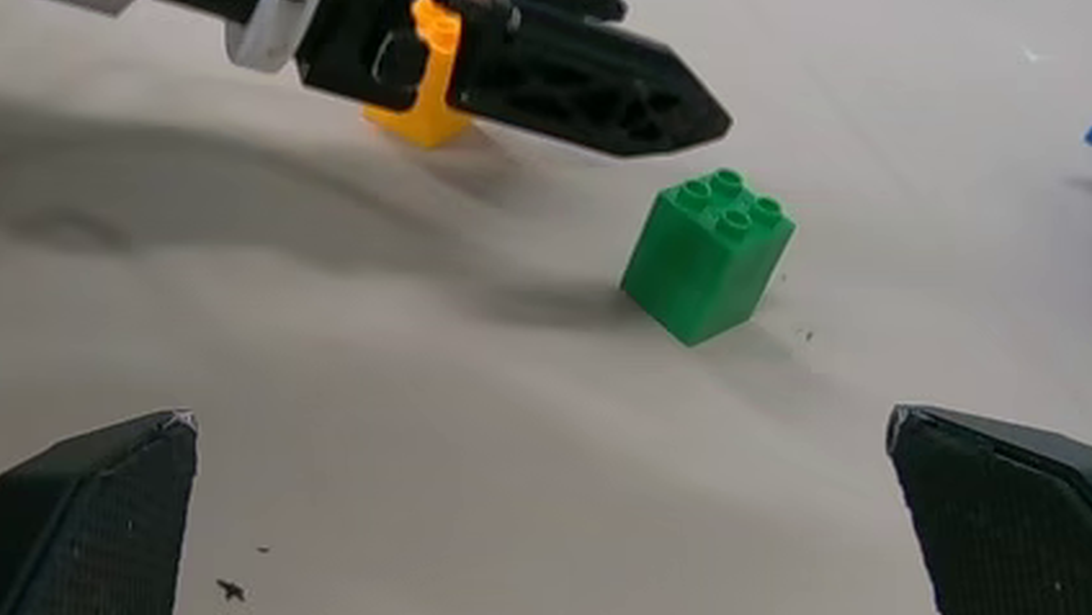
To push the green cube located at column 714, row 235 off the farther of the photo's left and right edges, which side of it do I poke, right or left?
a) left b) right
b
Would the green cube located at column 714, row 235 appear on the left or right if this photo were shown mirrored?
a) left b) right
a
